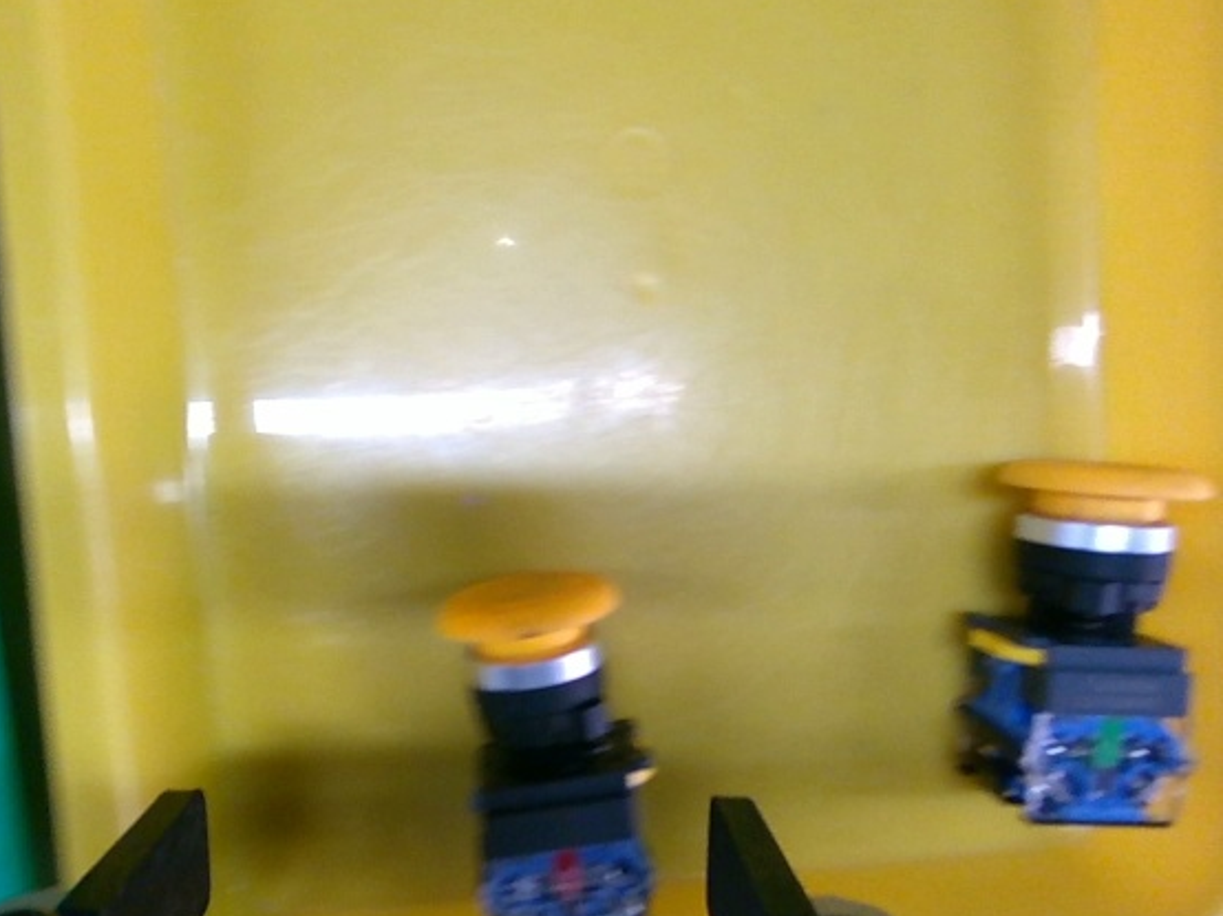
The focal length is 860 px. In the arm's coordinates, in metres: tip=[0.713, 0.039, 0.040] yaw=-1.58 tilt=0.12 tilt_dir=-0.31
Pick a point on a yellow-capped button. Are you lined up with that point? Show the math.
Yellow-capped button: pixel (513, 619)
Going straight down, the gripper lands at: (467, 793)
Gap right in the picture ≈ 0.011 m
Gap up in the picture ≈ 0.037 m
Picture right, in the arm's axes = (cos(yaw), sin(yaw)) = (cos(-1.58), sin(-1.58)) = (-0.009, -1.000)
Picture up, in the arm's axes = (-sin(yaw), cos(yaw)) = (1.000, -0.009)
Move = gap right × picture right + gap up × picture up = 0.011 × (-0.009, -1.000) + 0.037 × (1.000, -0.009) = (0.037, -0.011) m
Goal = tip + move = (0.713, 0.039) + (0.037, -0.011) = (0.750, 0.028) m
Length of the move = √(0.037² + (-0.011)²) = 0.039 m
Lined up (within 0.02 m)? 0.039 ≥ 0.02, so no
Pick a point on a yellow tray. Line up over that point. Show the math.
Yellow tray: pixel (420, 283)
Going straight down, the gripper lands at: (467, 793)
Gap right in the picture ≈ -0.009 m
Gap up in the picture ≈ 0.112 m
Picture right, in the arm's axes = (cos(yaw), sin(yaw)) = (cos(-1.58), sin(-1.58)) = (-0.009, -1.000)
Picture up, in the arm's axes = (-sin(yaw), cos(yaw)) = (1.000, -0.009)
Move = gap right × picture right + gap up × picture up = -0.009 × (-0.009, -1.000) + 0.112 × (1.000, -0.009) = (0.112, 0.008) m
Goal = tip + move = (0.713, 0.039) + (0.112, 0.008) = (0.825, 0.047) m
Length of the move = √(0.112² + 0.008²) = 0.112 m
Lined up before moving (within 0.02 m)? 0.112 ≥ 0.02, so no
